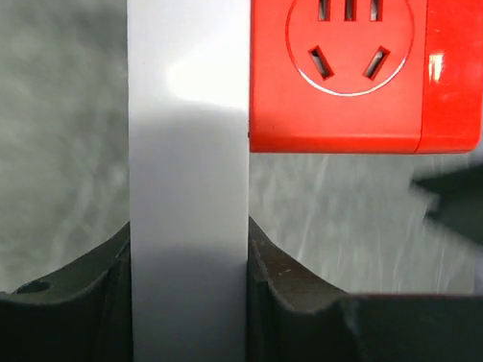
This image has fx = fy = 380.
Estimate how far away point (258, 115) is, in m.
0.09
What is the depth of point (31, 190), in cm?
31.1
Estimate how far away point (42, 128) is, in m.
0.32
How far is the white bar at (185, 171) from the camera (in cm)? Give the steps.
True span ≈ 2.8 cm
Edges: (131, 171), (247, 171)
Span in pixels = 247 - 131 = 116 px
Distance = focal length * true span / span in pixels = 380 * 2.8 / 116 = 9.2 cm
